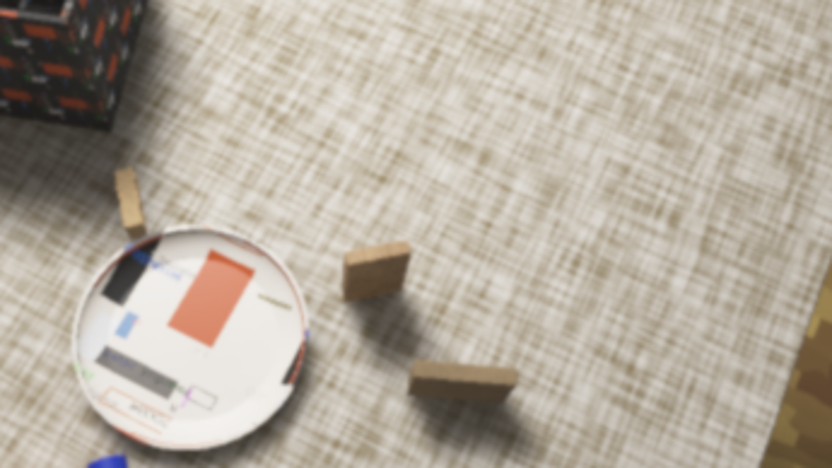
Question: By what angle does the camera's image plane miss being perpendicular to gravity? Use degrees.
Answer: 25

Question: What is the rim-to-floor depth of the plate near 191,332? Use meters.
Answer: 0.015

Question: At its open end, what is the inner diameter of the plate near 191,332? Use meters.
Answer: 0.187

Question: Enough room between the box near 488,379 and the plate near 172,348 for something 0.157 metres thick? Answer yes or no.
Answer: No.

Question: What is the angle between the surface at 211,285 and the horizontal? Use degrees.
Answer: 0

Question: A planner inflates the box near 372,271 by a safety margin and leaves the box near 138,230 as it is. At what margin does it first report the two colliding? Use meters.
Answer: 0.176

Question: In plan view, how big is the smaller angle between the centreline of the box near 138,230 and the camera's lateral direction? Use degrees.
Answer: 75

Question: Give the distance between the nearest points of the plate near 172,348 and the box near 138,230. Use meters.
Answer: 0.008

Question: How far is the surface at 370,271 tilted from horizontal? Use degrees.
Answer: 89

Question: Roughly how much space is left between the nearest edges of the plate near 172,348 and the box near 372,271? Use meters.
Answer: 0.035

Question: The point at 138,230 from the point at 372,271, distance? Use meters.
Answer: 0.211

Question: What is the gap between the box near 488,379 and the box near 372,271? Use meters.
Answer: 0.077

